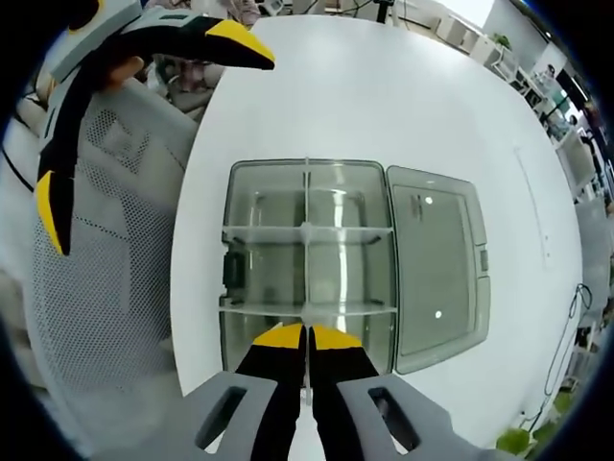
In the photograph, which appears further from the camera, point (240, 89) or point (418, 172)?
point (240, 89)

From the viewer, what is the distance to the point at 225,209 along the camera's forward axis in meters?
0.132

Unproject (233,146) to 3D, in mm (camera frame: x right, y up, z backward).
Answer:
(-82, 97, -198)

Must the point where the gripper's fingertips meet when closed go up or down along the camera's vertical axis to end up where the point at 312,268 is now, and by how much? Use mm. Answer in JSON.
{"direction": "up", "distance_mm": 34}

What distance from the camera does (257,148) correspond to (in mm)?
197

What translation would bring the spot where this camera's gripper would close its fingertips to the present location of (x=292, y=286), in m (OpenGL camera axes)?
(-0.017, 0.019, -0.039)

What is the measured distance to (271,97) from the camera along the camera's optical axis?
0.217 meters

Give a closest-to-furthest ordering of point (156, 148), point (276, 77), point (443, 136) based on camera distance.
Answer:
point (156, 148)
point (443, 136)
point (276, 77)

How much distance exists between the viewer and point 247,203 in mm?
170

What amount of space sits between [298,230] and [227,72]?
1.043 feet

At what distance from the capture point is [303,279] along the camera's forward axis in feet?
0.544

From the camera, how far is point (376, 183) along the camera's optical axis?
0.503 feet

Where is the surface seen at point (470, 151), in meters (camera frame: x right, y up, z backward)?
(0.236, 0.121, -0.205)

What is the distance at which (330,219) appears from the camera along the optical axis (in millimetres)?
177

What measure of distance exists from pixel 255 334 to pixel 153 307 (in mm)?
124

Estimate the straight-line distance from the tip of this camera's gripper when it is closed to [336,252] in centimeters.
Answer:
6.9

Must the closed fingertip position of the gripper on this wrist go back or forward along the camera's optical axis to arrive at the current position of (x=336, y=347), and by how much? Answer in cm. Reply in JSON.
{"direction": "back", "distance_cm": 4.6}

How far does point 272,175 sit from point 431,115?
24.9 cm

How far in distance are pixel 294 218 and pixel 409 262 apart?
0.103 meters

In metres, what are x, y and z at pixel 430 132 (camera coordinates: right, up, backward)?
(0.162, 0.136, -0.208)

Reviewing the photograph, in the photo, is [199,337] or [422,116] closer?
[199,337]

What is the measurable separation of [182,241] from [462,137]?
0.387 metres

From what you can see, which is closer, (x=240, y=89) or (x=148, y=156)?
(x=148, y=156)

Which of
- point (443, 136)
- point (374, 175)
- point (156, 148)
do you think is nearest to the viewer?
point (374, 175)

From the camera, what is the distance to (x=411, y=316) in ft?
0.422

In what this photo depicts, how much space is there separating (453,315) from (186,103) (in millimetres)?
1115

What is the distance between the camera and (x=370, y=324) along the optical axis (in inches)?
6.10
